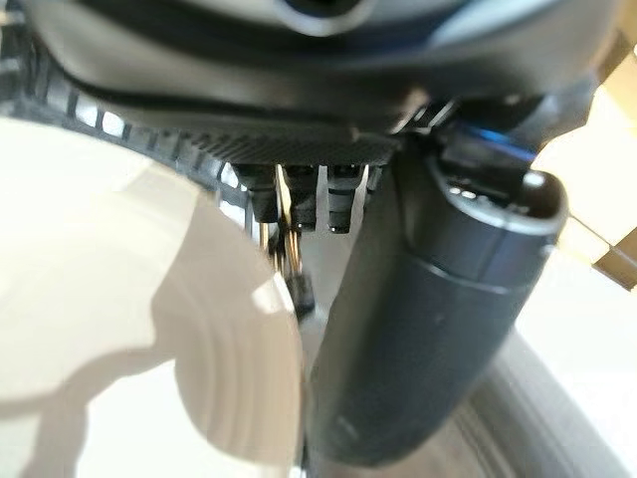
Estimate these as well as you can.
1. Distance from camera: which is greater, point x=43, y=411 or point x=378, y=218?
Point x=43, y=411.
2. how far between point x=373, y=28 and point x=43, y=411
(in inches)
6.0 inches.
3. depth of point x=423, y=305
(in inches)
2.1 inches.
